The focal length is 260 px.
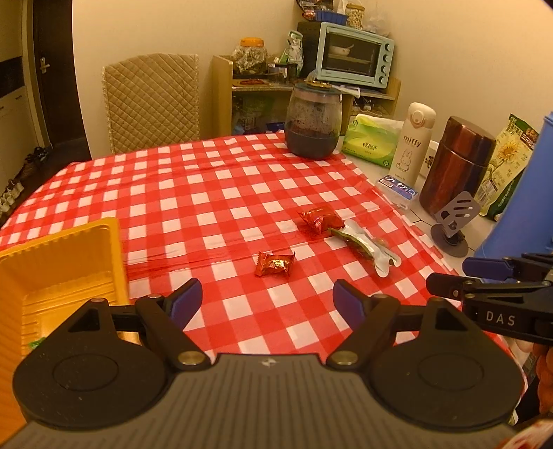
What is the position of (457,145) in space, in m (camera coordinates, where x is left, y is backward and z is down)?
(-0.328, -0.371, -0.138)

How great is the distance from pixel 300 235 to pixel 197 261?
0.15m

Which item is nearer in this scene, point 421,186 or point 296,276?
point 296,276

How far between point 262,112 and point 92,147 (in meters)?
0.98

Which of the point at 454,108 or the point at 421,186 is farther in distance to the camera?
the point at 454,108

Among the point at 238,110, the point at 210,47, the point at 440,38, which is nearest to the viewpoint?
the point at 440,38

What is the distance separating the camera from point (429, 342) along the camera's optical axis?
0.06 metres

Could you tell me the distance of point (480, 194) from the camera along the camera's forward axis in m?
0.51

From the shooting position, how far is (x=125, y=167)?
0.49 m

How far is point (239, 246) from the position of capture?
1.150 ft

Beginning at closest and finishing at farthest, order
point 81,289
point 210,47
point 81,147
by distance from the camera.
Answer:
point 81,289, point 210,47, point 81,147

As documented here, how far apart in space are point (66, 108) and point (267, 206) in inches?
120.51

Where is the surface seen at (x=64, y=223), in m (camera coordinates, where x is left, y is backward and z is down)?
(0.363, -0.340, 0.001)

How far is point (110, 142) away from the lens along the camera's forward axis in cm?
94.0

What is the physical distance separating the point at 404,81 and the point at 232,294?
52.97 inches

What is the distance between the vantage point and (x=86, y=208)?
0.38m

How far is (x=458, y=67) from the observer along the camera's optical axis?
29.58 inches

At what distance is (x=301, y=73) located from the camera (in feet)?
3.74

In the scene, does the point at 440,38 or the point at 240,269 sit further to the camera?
the point at 440,38

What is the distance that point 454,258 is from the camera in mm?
373

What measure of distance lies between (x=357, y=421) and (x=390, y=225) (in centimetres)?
41.7

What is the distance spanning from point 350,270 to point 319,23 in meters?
1.12

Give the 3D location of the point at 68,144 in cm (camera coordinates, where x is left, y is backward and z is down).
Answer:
(240.3, -219.8, -91.6)
